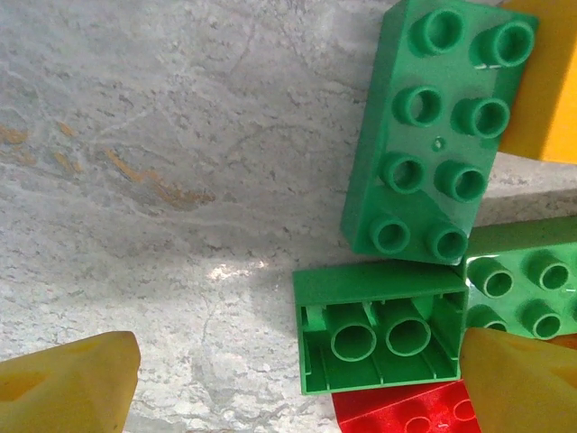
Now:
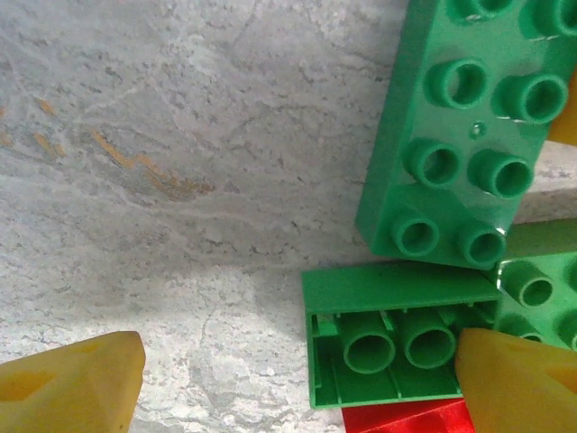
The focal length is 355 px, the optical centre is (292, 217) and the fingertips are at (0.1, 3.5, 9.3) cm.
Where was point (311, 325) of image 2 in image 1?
[301, 317]
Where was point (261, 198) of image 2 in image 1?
[256, 207]
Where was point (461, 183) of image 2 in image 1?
[427, 189]
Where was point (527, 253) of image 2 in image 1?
[490, 251]
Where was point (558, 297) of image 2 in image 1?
[518, 288]
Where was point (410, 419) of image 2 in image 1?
[394, 405]
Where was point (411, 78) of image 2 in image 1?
[382, 101]
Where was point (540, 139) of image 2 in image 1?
[492, 151]
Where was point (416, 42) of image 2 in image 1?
[384, 71]
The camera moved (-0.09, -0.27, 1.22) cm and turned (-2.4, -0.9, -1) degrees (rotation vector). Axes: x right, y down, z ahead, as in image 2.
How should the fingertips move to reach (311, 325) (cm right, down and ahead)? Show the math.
In image 1: (301, 317)
Lens distortion: small
Without the rotation = (301, 317) rotated by (2.4, 0.9, 1) degrees = (305, 301)
Parallax in y = 301 - 325 = -24 px
Pixels from centre = 301 - 217 = 84 px
Depth = (focal length * move down - pixels from centre * move ahead) / parallax = (355 * (-0.27) - 84 * 1.22) / (-24) = (-95.85 - 102.48) / (-24) = -198.33 / (-24) = 8.3 cm
Right of the camera = (x - centre x) * depth / focal length = (311 - 292) * 8.3 / 355 = 0.4 cm
Down from the camera = (y - centre y) * depth / focal length = (325 - 217) * 8.3 / 355 = 2.5 cm
Offset = (right, down, depth) - fingertips = (0.4, 2.5, 8.3) - (0.1, 3.5, 9.3) = (0.3, -1.0, -1.0) cm
Between the fingers? maybe
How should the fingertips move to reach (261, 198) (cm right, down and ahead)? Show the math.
In image 1: (256, 207)
Lens distortion: small
Without the rotation = (256, 207) rotated by (2.4, 0.9, 1) degrees = (262, 192)
Parallax in y = 192 - 198 = -6 px, too small to triangulate
Depth by eye: about 9.7 cm
Right of the camera = (x - centre x) * depth / focal length = (261 - 292) * 9.7 / 355 = -0.8 cm
Down from the camera = (y - centre y) * depth / focal length = (198 - 217) * 9.7 / 355 = -0.5 cm
Offset = (right, down, depth) - fingertips = (-0.8, -0.5, 9.7) - (0.1, 3.5, 9.3) = (-0.9, -4.0, 0.4) cm
Between the fingers? no
